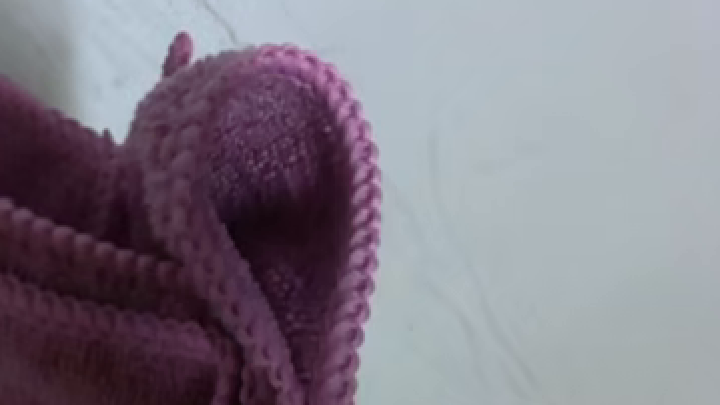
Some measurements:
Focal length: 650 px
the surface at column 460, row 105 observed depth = 275 millimeters.
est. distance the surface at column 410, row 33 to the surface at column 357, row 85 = 30 millimeters.
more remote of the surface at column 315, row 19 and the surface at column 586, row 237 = The surface at column 586, row 237.
